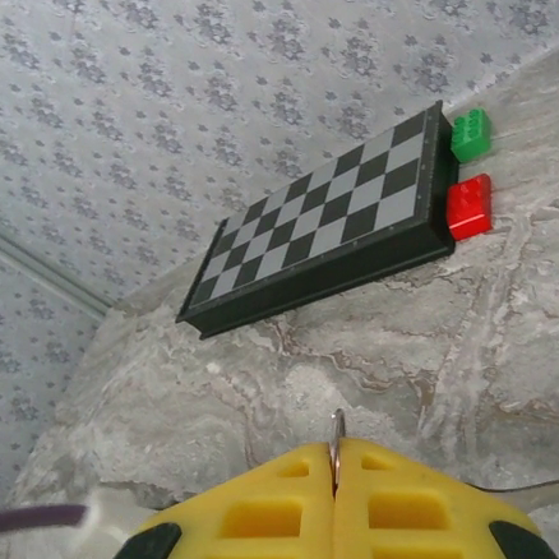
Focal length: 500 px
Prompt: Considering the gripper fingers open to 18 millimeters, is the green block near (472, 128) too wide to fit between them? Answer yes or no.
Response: yes

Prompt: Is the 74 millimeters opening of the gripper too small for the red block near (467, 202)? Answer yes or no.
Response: no

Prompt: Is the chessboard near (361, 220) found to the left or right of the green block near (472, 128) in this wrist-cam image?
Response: left

